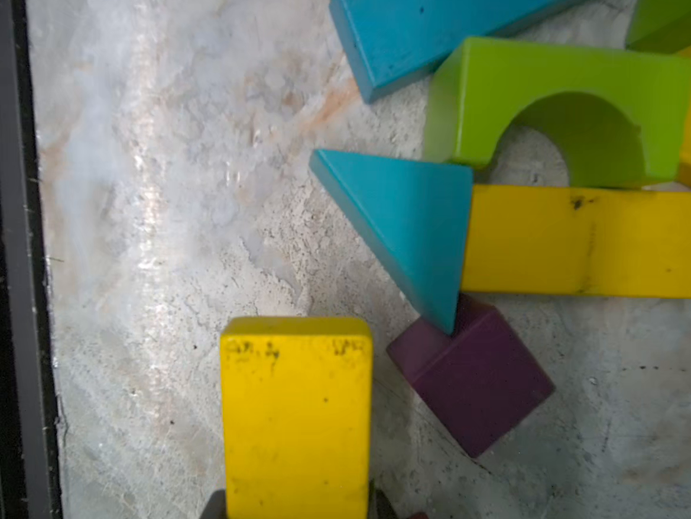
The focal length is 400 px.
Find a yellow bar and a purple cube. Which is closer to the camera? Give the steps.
Yellow bar: pixel (295, 367), depth ≈ 8.1 cm
Purple cube: pixel (477, 376), depth ≈ 11.0 cm
Compare the depths: 8.1 < 11.0
Answer: yellow bar
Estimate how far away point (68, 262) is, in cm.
13.5
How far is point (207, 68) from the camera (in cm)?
12.8
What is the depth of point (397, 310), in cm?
13.7
